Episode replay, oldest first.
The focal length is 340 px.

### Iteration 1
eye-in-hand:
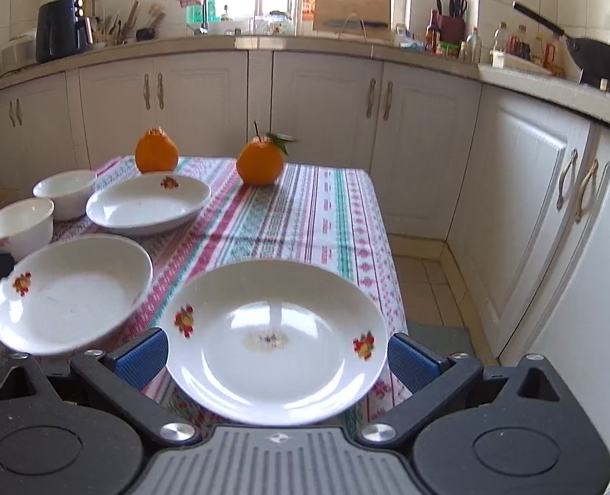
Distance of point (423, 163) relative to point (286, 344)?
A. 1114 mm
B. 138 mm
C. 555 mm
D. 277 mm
A
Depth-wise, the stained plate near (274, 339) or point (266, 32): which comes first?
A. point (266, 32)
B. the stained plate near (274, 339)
B
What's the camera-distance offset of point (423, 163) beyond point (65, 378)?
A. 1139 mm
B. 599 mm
A

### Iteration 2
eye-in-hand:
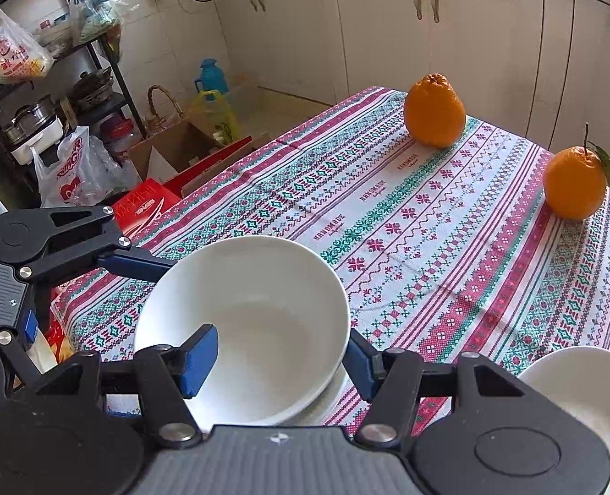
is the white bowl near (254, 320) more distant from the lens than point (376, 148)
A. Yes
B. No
B
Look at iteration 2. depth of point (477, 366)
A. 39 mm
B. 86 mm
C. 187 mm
B
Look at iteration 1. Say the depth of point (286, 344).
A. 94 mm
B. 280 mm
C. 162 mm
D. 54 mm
B
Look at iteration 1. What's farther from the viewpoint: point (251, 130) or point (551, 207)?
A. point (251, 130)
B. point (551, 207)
A
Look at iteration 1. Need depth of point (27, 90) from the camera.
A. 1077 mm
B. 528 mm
A
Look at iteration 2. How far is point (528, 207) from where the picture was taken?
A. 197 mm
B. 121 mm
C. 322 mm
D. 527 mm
C
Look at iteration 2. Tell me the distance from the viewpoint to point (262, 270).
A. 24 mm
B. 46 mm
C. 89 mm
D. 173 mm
D
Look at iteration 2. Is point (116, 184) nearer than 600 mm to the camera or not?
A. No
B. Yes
A
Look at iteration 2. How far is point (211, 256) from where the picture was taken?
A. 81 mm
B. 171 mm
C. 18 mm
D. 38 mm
B
